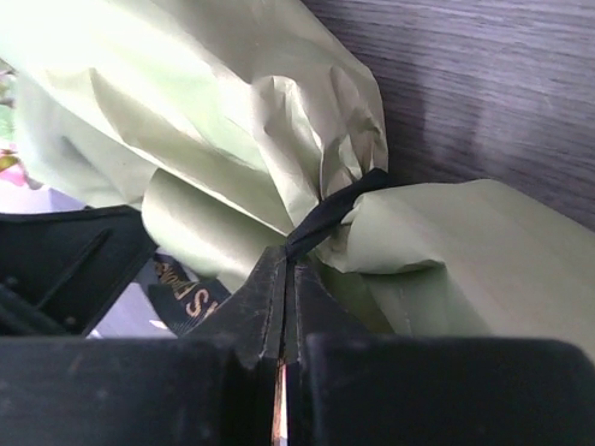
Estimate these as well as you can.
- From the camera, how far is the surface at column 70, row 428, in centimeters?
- 3.1 cm.
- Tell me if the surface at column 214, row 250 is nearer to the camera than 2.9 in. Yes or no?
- No.
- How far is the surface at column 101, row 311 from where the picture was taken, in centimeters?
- 21.5 cm.
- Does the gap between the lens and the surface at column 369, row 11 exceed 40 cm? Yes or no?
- No.
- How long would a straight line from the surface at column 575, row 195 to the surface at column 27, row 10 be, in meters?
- 0.201 m.
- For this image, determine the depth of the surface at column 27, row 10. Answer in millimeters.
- 174 mm.
